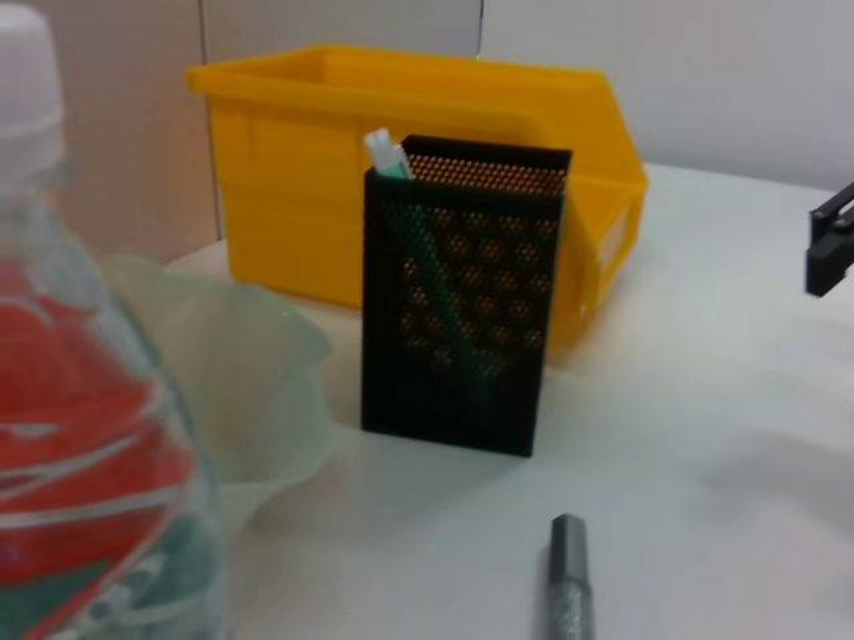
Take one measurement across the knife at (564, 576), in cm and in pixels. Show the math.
Actual span: about 1.3 cm
Opposite edges: (545, 576), (589, 576)
Span in the image = 589 - 545 = 44 px
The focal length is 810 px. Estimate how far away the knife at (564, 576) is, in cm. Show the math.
Depth = focal length * actual span / span in the image = 810 * 1.3 / 44 = 23.9 cm
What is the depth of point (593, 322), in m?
0.45
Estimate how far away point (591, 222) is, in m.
0.48
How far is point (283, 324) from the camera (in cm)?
30.9
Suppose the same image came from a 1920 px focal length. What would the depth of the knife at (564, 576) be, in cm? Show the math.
Depth = focal length * actual span / span in the image = 1920 * 1.3 / 44 = 56.7 cm
